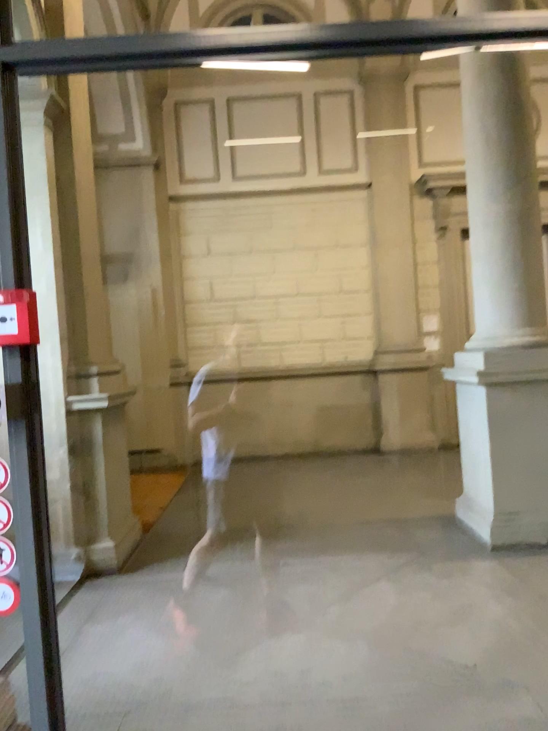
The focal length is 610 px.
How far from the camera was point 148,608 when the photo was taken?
3771mm

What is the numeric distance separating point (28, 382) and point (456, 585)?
310cm

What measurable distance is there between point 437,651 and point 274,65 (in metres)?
2.73

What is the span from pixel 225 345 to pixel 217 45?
0.76 metres

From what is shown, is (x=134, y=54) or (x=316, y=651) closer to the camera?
(x=134, y=54)

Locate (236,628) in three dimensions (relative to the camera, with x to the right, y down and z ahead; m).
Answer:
(-0.22, 1.49, 3.43)

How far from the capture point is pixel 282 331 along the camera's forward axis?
1.60 metres

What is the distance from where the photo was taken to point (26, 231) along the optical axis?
61.1 inches

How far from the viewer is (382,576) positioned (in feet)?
12.9

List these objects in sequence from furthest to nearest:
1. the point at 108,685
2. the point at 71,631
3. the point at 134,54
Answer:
the point at 71,631 → the point at 108,685 → the point at 134,54

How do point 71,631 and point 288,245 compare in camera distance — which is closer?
point 288,245

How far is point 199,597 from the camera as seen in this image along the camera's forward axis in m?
3.90

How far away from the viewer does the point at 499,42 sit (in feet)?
5.10

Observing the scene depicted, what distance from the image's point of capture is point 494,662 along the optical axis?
9.44 feet

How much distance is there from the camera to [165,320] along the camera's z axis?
1.60 m

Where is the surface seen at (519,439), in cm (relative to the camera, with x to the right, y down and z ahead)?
(180, 56, 447)

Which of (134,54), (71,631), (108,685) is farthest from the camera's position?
(71,631)

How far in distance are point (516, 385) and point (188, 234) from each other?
11.5ft

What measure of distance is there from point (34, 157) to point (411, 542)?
3.82m

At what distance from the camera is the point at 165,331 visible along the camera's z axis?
5.29 feet

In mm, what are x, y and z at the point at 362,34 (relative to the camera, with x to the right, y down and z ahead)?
(222, -837, 1546)

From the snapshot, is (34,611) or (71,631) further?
(71,631)

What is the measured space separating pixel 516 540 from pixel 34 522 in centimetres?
374
